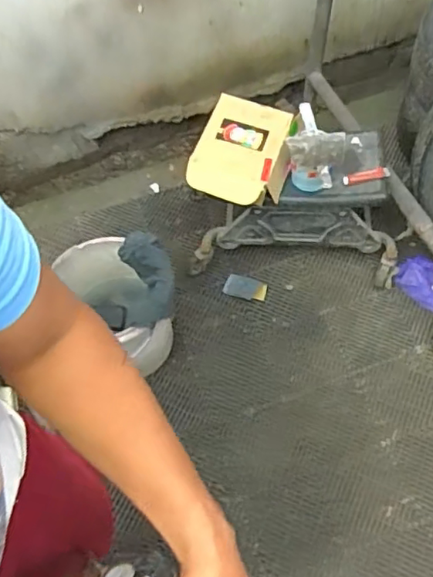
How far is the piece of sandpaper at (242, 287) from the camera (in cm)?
171.8
